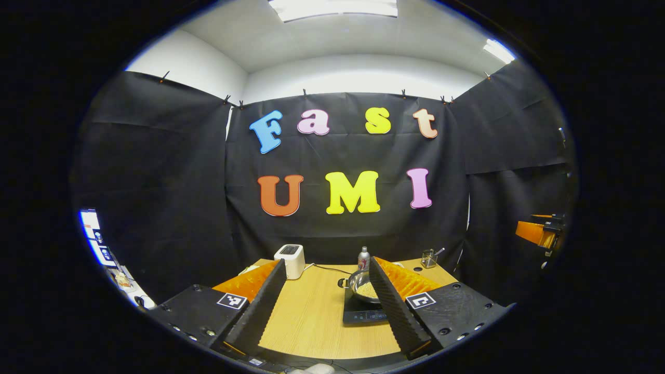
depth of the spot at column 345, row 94 It's about 112.2 cm away.
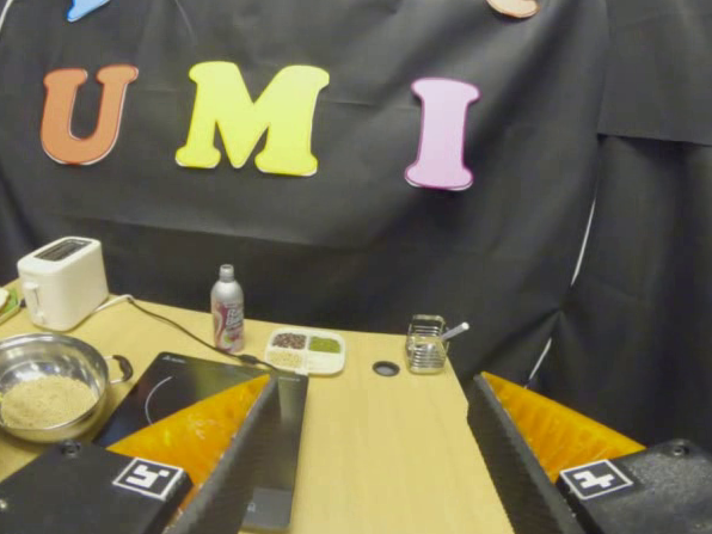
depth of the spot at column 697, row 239 It's about 52.0 cm away.
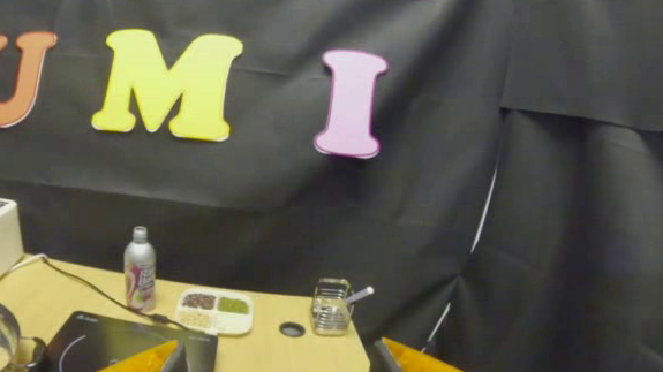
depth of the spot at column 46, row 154 It's about 75.6 cm away.
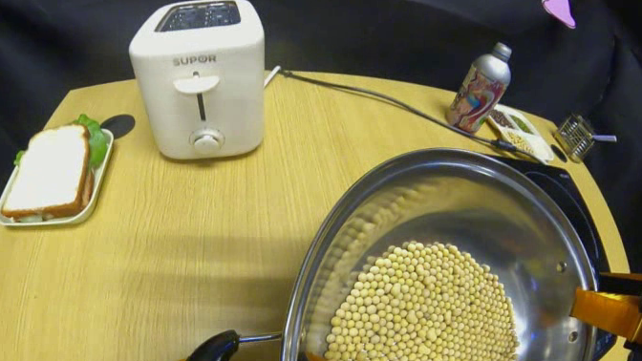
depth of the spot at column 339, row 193 It's about 33.3 cm away.
